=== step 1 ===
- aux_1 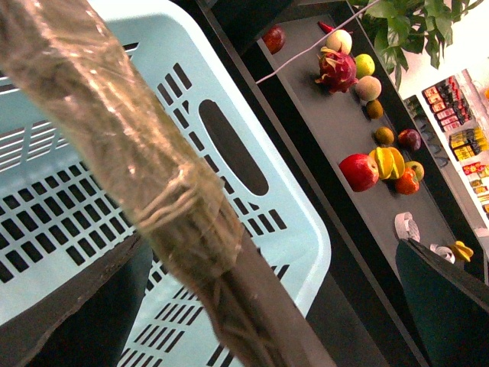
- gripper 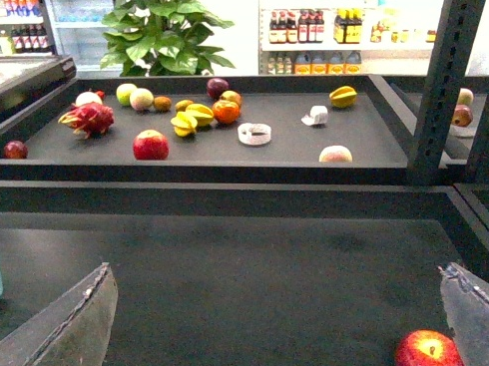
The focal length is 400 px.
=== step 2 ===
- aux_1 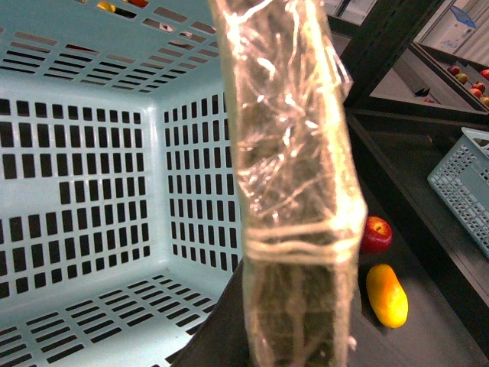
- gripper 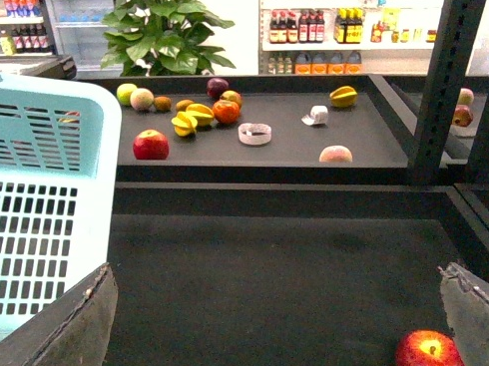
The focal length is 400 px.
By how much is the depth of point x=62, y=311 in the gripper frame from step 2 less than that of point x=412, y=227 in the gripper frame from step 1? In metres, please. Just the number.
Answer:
0.729
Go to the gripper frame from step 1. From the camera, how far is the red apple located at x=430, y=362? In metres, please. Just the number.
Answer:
0.490
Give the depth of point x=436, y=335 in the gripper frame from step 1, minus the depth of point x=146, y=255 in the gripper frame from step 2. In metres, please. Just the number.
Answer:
-0.226
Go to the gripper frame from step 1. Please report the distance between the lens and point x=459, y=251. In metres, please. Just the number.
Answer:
0.741
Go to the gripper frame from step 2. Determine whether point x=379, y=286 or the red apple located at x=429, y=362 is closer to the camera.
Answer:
red apple located at x=429, y=362
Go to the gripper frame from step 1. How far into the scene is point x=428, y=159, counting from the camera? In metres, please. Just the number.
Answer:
0.833
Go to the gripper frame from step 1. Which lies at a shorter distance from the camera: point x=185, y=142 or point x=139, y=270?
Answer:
point x=139, y=270
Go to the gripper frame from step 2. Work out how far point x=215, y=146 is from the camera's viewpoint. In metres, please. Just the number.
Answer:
1.158
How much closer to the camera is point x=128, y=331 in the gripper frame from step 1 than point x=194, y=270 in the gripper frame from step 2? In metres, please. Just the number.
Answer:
0.111
